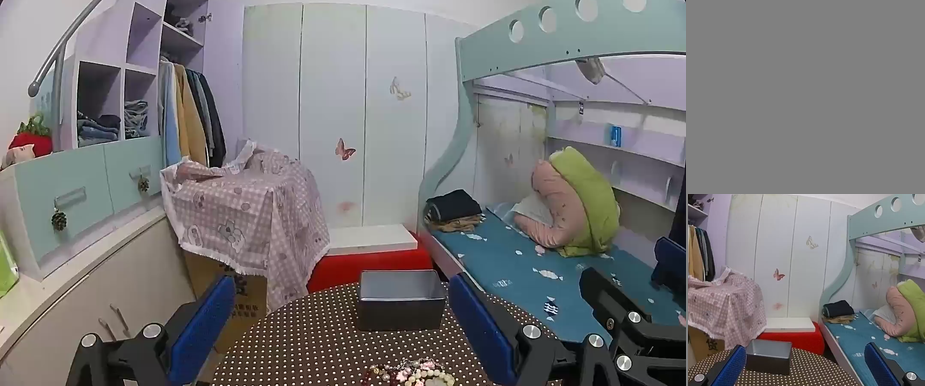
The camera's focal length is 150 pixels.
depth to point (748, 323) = 1.2 m.
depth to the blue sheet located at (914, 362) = 0.8 m.
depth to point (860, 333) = 1.3 m.
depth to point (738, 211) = 1.4 m.
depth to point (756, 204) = 1.4 m.
